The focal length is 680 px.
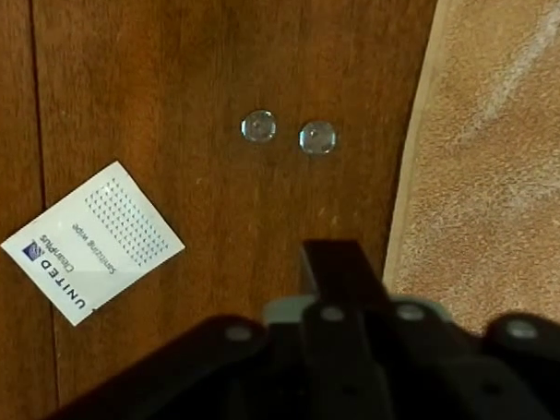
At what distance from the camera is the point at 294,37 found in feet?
1.174

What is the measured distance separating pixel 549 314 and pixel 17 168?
33.2 cm

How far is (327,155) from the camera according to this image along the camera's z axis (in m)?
0.383

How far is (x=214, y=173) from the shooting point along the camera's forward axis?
373 millimetres

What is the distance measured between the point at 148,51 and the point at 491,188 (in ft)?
0.692

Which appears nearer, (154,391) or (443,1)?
(154,391)

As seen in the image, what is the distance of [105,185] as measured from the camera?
1.175ft

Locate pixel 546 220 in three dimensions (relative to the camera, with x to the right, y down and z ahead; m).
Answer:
(0.157, 0.006, 0.420)

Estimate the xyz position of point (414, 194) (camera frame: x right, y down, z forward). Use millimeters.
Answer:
(76, -9, 398)

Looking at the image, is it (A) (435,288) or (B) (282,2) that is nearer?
(B) (282,2)

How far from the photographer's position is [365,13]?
0.362m

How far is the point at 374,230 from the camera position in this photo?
405 millimetres

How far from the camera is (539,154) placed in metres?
0.405

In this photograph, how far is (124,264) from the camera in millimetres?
376

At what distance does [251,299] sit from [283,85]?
127 mm

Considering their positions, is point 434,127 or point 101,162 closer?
point 101,162

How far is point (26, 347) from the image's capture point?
38.2 centimetres

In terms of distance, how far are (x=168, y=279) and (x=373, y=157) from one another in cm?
13.6

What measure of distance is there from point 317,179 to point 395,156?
0.047 m

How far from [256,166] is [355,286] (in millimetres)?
237

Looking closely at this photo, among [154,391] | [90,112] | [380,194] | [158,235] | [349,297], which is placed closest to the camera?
[154,391]

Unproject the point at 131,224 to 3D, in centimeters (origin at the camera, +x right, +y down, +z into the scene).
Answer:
(-8.2, 0.8, 36.8)

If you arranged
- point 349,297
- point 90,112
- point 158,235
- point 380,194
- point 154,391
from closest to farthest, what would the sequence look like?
point 154,391 → point 349,297 → point 90,112 → point 158,235 → point 380,194
